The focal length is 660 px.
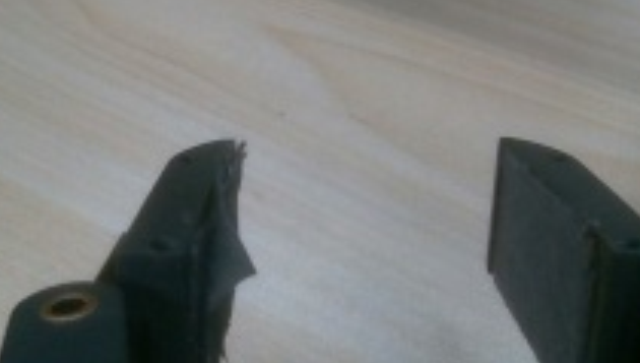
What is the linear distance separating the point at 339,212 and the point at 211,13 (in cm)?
7.1

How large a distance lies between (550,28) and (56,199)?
13.2 centimetres

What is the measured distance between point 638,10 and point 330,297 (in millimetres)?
112

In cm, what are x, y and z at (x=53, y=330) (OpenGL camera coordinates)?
(-2.5, -1.4, -6.3)

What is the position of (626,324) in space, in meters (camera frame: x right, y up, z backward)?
(0.033, -0.015, -0.073)

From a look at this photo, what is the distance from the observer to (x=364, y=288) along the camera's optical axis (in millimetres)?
144

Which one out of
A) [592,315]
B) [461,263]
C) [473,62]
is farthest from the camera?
[473,62]

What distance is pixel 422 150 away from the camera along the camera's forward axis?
15.9cm

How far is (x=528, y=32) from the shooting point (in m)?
0.173

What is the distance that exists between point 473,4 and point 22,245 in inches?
5.12

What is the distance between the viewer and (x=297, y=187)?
0.156 metres

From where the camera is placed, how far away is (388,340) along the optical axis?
13.8cm

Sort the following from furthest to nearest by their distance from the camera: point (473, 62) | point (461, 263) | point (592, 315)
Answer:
point (473, 62), point (461, 263), point (592, 315)

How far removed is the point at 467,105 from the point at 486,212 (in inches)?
1.14

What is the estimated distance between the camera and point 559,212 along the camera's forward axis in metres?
0.081

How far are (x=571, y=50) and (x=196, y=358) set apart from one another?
0.443 ft

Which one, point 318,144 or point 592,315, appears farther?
point 318,144

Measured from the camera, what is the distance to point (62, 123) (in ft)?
0.552

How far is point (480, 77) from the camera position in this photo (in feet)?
0.549

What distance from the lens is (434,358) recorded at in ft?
0.445

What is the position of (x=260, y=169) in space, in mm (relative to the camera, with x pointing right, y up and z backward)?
(-14, 3, -159)

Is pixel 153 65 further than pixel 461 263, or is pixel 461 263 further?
pixel 153 65

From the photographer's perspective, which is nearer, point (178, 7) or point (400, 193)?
point (400, 193)
